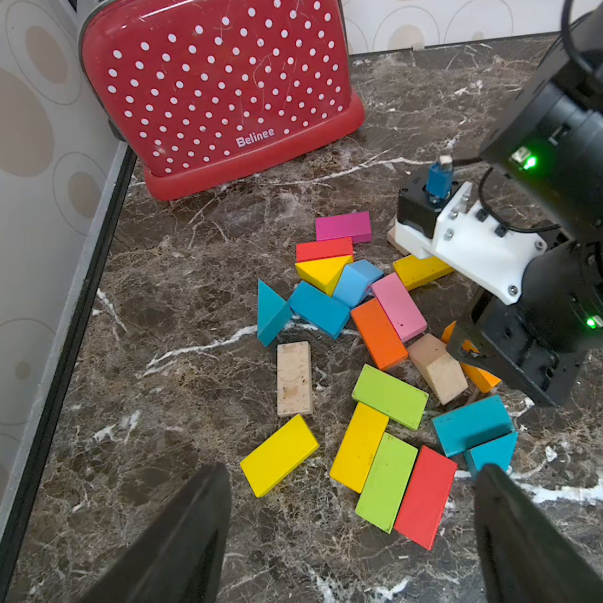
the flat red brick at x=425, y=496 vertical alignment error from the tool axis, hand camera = Down 175 millimeters.
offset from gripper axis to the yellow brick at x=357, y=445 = Right 9 millimeters and down 160 millimeters.
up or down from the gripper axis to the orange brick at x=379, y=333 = Down.
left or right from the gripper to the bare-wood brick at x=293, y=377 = Left.
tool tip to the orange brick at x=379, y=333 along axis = 217 millimeters.
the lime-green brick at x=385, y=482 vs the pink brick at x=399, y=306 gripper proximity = The lime-green brick.
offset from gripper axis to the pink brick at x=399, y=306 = Right 50 millimeters and down 91 millimeters.
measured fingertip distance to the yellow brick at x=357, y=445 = 216 millimeters.
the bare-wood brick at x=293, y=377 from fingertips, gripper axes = Left 48 millimeters, down 134 millimeters and forward 191 millimeters.
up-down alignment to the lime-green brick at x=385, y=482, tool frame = Down 172 millimeters.
